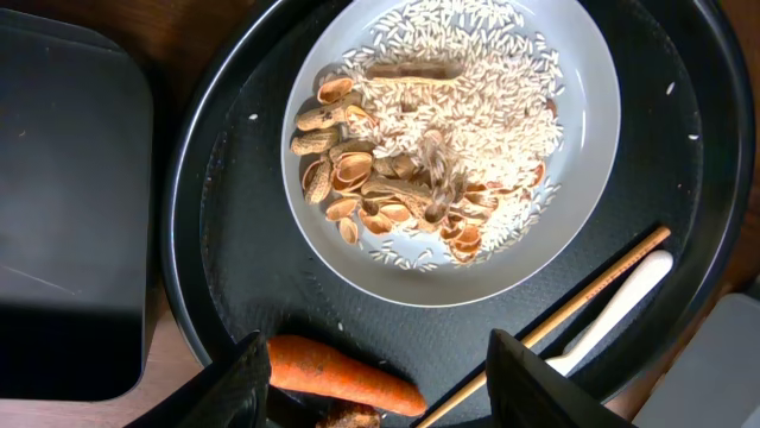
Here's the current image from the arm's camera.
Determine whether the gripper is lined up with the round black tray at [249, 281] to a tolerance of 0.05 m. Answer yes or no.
No
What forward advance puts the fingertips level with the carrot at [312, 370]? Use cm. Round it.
10
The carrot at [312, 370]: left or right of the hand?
left
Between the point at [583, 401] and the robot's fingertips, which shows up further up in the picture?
The robot's fingertips
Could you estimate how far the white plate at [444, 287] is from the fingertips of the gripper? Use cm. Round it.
16
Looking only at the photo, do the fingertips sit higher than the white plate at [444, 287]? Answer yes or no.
No
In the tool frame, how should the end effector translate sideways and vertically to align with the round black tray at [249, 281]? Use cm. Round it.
8 left; 7 down
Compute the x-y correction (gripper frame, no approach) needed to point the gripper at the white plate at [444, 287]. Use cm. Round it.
4 right; 8 down
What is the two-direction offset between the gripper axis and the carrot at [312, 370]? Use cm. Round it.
4 left; 11 down
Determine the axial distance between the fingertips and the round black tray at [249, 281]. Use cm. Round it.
12
